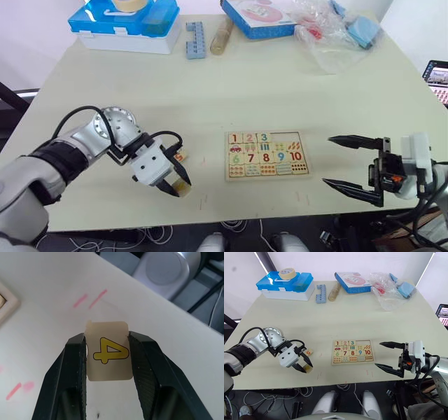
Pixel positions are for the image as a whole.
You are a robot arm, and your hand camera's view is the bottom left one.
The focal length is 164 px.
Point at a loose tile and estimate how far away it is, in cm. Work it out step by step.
Pixel: (108, 351)
Opposite edges: (106, 321), (110, 380)
Apparent size = √((110 − 106)² + (380 − 321)²) = 59 px
Real size ≈ 3.4 cm
Distance from the camera = focal length × real size / apparent size = 164 × 3.4 / 59 = 9.5 cm
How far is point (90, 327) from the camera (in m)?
0.098
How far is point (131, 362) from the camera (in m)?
0.093
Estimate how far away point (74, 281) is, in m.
0.148
